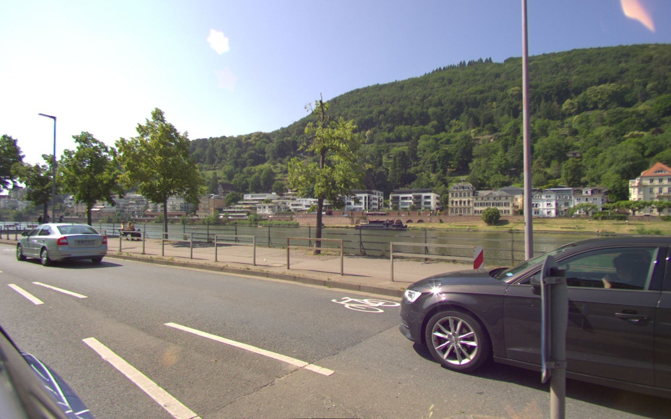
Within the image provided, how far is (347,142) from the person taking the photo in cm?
1289

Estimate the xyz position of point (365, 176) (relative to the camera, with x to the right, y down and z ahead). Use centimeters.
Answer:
(154, -135, 1538)

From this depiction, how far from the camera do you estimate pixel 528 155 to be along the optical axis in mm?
6551

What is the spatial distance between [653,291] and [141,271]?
43.7 feet

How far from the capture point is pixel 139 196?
69.6ft

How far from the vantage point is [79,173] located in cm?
2887

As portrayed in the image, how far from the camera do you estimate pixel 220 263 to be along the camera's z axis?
1320 centimetres

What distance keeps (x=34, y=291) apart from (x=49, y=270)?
425 centimetres

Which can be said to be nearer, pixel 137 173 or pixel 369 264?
pixel 369 264

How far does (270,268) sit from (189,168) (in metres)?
11.8

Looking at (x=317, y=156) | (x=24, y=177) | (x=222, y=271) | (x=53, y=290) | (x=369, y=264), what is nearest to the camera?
(x=53, y=290)

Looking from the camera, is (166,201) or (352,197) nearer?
(352,197)

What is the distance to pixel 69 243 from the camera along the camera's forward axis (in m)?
11.3

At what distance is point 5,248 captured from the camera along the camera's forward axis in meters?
21.6

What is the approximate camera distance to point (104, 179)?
88.1 feet

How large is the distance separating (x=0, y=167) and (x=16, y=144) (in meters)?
3.10

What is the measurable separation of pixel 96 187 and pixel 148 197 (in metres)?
11.2

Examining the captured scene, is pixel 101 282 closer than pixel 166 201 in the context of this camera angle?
Yes

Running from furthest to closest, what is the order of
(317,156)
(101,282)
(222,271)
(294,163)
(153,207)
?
(153,207) > (294,163) > (317,156) > (222,271) > (101,282)

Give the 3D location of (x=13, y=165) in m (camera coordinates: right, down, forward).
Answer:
(-37.70, -4.94, 41.44)

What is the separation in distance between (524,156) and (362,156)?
317 inches

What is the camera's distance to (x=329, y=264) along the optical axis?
39.9ft

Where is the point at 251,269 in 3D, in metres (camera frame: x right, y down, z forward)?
(-2.53, 1.92, 11.21)
